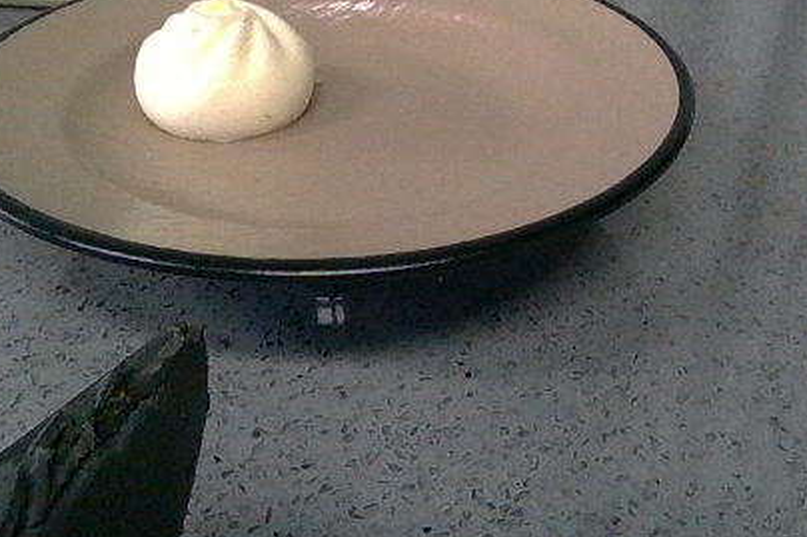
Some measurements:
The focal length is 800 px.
the plate located at (468, 112) distance from fingertips	18.5 cm
